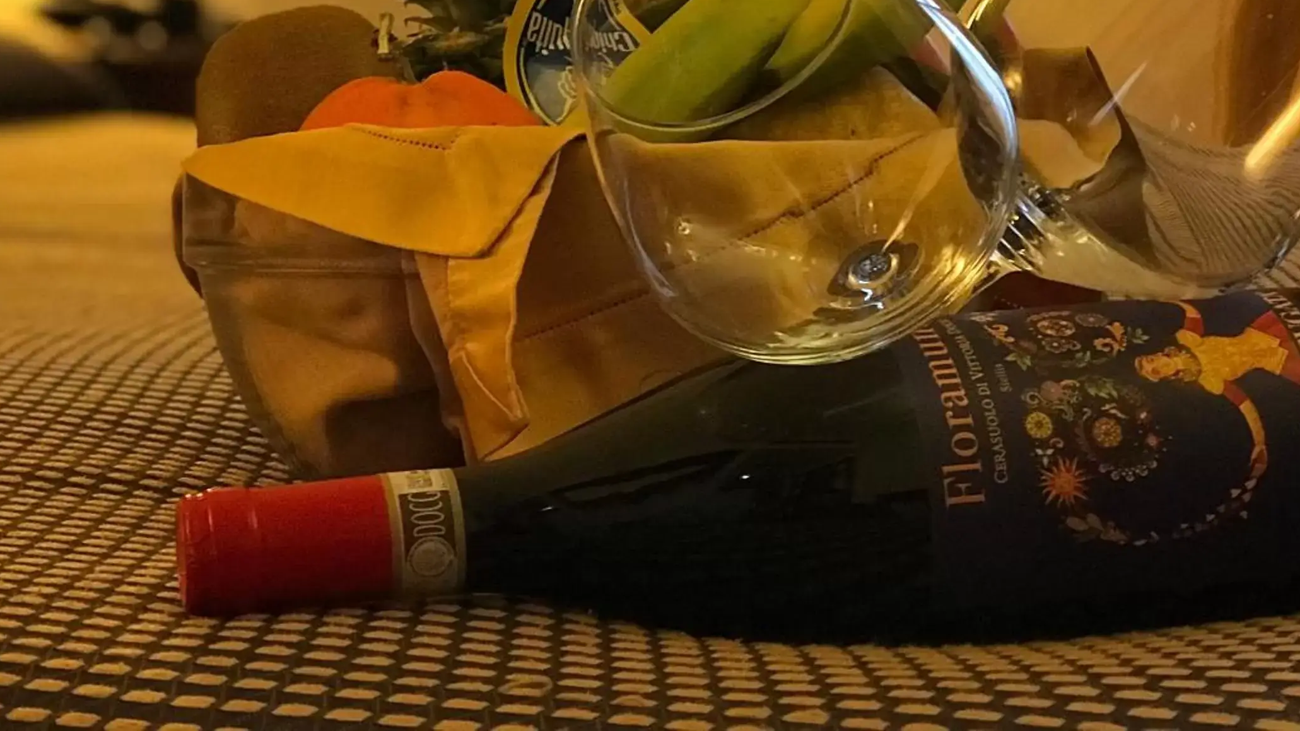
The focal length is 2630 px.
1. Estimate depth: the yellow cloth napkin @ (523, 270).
Close to 642 mm.
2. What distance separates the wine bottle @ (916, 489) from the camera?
The depth is 579 mm.
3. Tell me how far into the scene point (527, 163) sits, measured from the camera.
The depth is 644 mm.
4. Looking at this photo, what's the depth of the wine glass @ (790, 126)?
The camera is 597 mm from the wine glass @ (790, 126).
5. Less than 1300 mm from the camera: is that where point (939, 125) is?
yes
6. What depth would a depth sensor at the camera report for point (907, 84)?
Around 596 mm.
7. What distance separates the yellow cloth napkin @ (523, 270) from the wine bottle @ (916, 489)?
roughly 115 mm
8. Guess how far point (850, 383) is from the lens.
Somewhere near 597 mm.
